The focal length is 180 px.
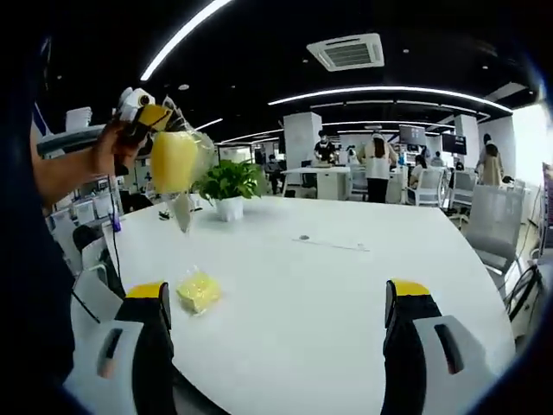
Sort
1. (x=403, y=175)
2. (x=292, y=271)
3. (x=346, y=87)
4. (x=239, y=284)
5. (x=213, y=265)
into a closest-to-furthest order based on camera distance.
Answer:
(x=239, y=284), (x=292, y=271), (x=213, y=265), (x=403, y=175), (x=346, y=87)

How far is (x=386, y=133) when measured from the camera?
5120mm

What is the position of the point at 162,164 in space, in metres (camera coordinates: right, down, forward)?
(-0.127, -0.044, 0.170)

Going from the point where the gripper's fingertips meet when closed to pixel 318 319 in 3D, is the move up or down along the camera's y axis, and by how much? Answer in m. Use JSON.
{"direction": "down", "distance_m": 0.172}

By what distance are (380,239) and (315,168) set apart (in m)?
3.371

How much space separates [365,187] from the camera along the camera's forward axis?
296.4 centimetres

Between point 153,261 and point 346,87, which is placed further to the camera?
point 346,87

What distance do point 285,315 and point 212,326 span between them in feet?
0.510

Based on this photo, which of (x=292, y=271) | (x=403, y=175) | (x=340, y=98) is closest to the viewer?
(x=292, y=271)

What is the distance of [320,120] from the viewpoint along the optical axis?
5406 millimetres

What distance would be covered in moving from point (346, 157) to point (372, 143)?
2797 millimetres

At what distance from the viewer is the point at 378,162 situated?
225.4cm

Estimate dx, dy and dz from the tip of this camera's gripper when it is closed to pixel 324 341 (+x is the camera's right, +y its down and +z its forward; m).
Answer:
(0.071, 0.187, 0.119)

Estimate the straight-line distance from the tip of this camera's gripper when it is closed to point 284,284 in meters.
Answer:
0.336

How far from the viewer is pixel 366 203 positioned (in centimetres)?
103.5

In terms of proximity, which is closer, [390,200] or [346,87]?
[390,200]

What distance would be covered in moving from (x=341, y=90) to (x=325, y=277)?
3907mm

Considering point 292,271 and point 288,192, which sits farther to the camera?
point 288,192

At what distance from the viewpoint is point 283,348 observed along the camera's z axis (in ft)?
0.798

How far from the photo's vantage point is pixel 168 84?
2.334 m

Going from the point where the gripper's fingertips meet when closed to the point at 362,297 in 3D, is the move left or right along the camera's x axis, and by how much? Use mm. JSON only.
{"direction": "right", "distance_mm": 178}

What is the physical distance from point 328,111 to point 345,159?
5.827 feet

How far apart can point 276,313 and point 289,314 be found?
2.7 centimetres

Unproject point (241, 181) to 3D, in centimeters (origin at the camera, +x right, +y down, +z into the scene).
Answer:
(-17.9, -11.2, 88.2)

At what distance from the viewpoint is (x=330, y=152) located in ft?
13.243

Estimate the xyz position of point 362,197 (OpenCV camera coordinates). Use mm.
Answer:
(1515, -128, 3014)

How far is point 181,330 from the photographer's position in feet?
0.887
